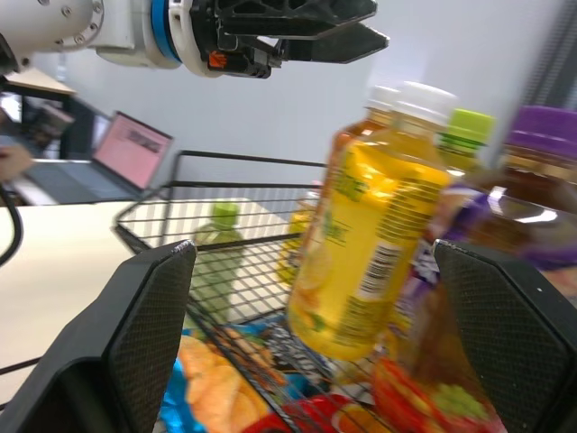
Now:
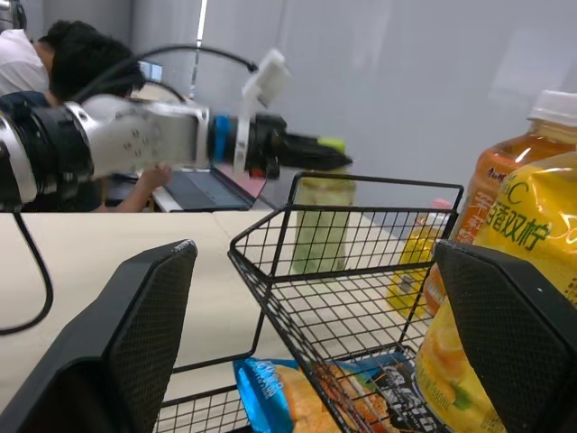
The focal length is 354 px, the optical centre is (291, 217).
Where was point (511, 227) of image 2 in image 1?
[345, 187]
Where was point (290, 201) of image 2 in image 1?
[173, 179]
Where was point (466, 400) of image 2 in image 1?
[321, 322]
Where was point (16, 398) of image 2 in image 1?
on the gripper
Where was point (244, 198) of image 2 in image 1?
[130, 188]
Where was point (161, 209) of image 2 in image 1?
[31, 203]
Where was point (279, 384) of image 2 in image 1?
hidden
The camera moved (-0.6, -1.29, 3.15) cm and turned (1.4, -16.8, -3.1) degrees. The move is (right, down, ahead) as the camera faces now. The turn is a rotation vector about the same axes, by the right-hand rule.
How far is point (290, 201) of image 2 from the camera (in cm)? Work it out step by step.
Same point in image 1: (173, 179)
Lens distortion: small
Without the rotation = (173, 179) rotated by (-1.4, 16.8, 3.1) degrees = (283, 186)
Shift in y = 186 - 201 = -15 px
Pixels from centre = 186 - 217 = -31 px
Depth = (focal length * move down - pixels from centre * move ahead) / shift = (354 * (-1.29) - (-31) * 3.15) / (-15) = (-456.66 - (-97.65)) / (-15) = -359.01 / (-15) = 23.9 cm
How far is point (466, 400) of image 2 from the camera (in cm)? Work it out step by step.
Same point in image 1: (321, 322)
Lens distortion: small
Without the rotation = (321, 322) rotated by (-1.4, 16.8, 3.1) degrees = (425, 344)
Shift in y = 344 - 400 = -56 px
Pixels from centre = 344 - 217 = 127 px
Depth = (focal length * move down - pixels from centre * move ahead) / shift = (354 * (-1.29) - 127 * 3.15) / (-56) = (-456.66 - 400.05) / (-56) = -856.71 / (-56) = 15.3 cm
